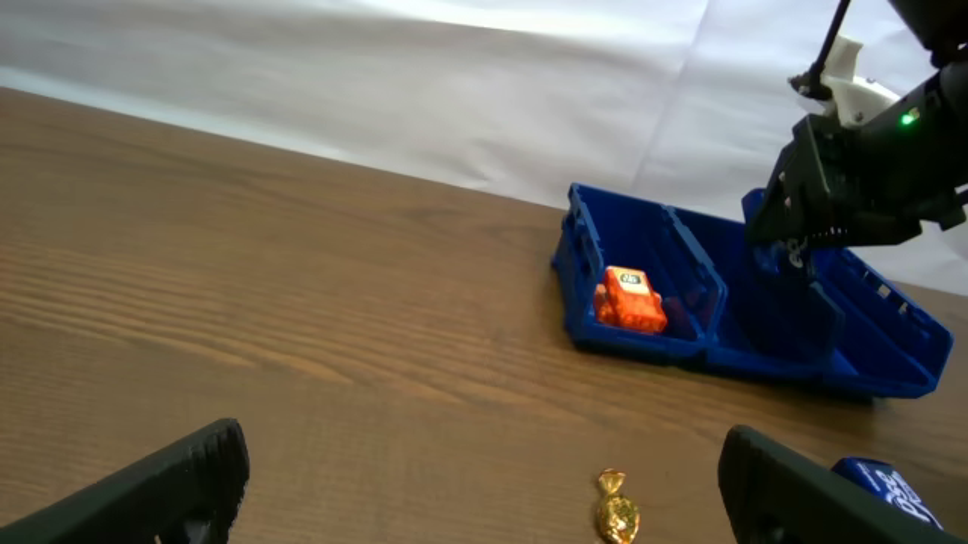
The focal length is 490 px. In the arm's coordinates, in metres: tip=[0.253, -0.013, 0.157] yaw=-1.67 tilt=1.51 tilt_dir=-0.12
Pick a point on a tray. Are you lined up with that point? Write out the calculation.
Tray: pixel (636, 340)
Where the gripper would land, going straight down: below the image
Offset right in the image ≈ 0.144 m
Offset up in the image ≈ 0.239 m
Image right, in the arm's axes = (cos(yaw), sin(yaw)) = (cos(-1.67), sin(-1.67)) = (-0.099, -0.995)
Image up, in the arm's axes = (-sin(yaw), cos(yaw)) = (0.995, -0.099)
Move = offset right × image right + offset up × image up = 0.144 × (-0.099, -0.995) + 0.239 × (0.995, -0.099) = (0.224, -0.167) m
Goal = tip + move = (0.253, -0.013) + (0.224, -0.167) = (0.477, -0.180) m
Length of the move = √(0.224² + (-0.167)²) = 0.279 m
Lined up (within 0.02 m)? 0.279 ≥ 0.02, so no
